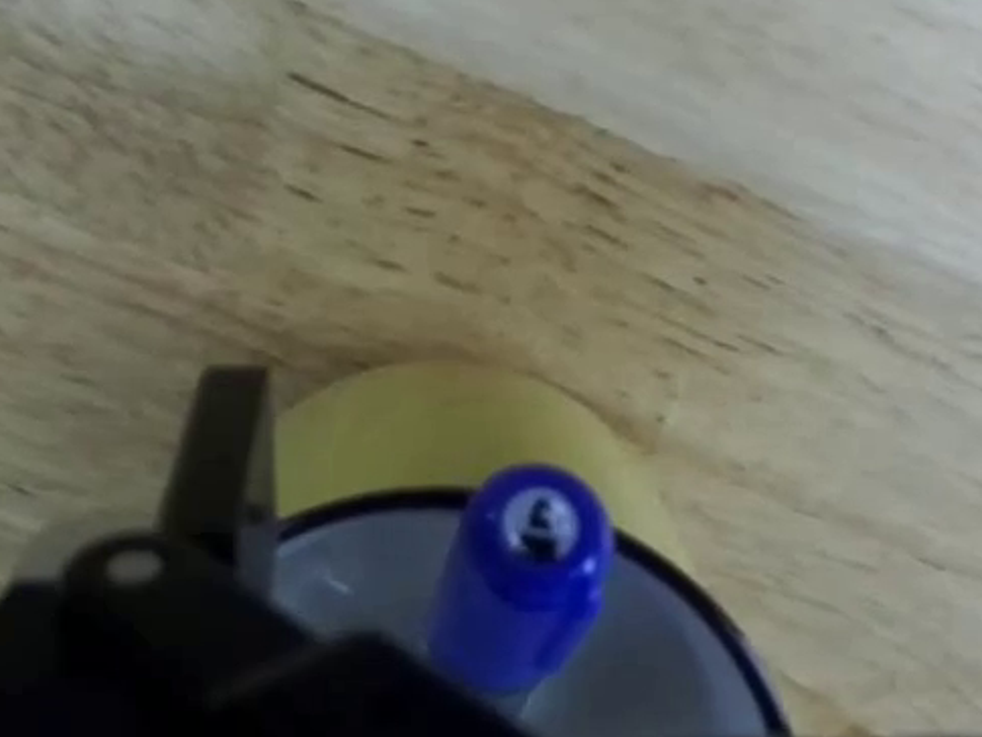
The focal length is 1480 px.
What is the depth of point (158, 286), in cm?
27.1
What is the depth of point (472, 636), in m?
0.172
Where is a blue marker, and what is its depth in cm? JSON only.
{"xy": [525, 571], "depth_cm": 16.3}
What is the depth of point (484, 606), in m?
0.168
